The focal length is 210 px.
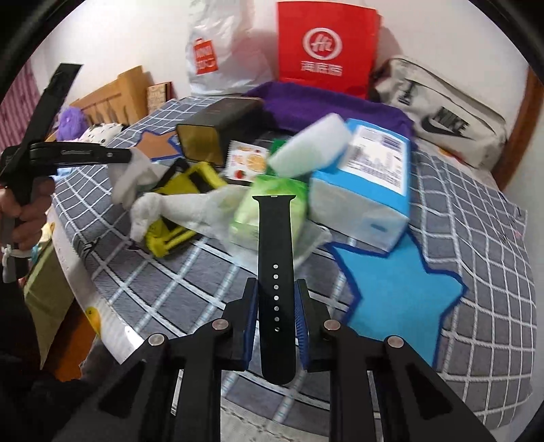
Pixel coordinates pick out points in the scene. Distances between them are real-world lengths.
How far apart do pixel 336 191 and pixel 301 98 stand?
0.376m

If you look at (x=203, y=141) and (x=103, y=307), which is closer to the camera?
(x=103, y=307)

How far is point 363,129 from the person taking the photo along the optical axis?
222mm

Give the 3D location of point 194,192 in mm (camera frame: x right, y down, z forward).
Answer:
(-87, -42, 211)

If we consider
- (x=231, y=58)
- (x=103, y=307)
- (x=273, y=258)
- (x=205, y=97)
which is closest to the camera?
(x=273, y=258)

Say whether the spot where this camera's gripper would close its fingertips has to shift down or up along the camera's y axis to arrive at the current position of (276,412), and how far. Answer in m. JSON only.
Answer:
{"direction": "down", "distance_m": 0.088}

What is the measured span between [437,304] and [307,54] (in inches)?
20.97

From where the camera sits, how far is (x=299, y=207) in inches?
7.11

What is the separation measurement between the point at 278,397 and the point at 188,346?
0.093 m

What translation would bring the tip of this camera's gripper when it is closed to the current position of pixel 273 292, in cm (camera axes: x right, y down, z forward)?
(-0.2, -0.3, -1.8)

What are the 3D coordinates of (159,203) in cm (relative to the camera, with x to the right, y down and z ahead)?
(-10.7, -2.6, 17.0)

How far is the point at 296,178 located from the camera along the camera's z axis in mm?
196

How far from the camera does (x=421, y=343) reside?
0.125m

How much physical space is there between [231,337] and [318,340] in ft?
0.109

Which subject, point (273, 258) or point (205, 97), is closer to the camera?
point (273, 258)

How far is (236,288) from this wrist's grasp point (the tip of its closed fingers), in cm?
5.3

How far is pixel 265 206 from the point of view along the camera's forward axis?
0.144 meters

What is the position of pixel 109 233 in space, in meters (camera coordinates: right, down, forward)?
(-0.204, 0.002, 0.197)

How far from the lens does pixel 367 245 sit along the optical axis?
0.632ft

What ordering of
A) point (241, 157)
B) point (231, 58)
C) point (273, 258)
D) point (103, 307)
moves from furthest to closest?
point (231, 58), point (241, 157), point (103, 307), point (273, 258)

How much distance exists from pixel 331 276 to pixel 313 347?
0.359 feet

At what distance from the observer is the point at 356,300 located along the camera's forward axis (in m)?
0.159

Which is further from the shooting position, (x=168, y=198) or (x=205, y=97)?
(x=205, y=97)

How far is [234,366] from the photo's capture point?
0.205ft

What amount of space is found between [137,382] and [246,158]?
9.56 inches

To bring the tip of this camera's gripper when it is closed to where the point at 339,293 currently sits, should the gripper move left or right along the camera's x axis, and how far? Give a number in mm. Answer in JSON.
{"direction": "right", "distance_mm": 51}

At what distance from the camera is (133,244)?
0.190m
